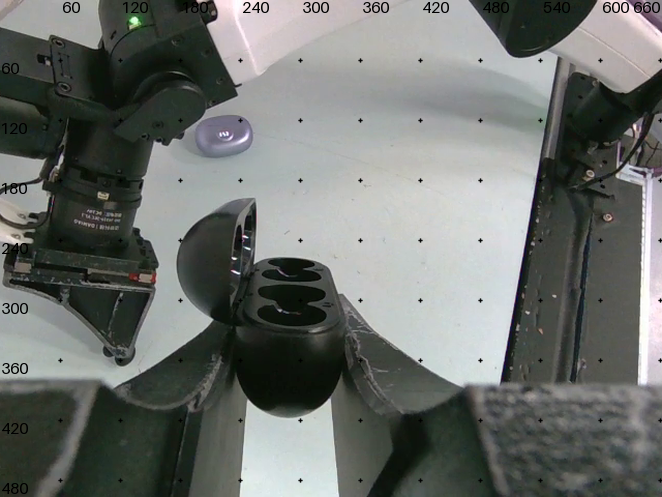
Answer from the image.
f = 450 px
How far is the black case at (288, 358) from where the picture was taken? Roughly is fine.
10 centimetres

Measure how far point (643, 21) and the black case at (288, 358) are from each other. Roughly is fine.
47 centimetres

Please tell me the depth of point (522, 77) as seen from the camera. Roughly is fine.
63 centimetres

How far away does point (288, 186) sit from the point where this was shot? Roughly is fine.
49 centimetres

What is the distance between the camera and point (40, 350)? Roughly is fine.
37 centimetres

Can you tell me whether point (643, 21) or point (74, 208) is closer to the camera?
point (74, 208)

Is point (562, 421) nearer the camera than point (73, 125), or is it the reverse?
point (562, 421)

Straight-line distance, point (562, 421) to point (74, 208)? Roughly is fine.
32 centimetres

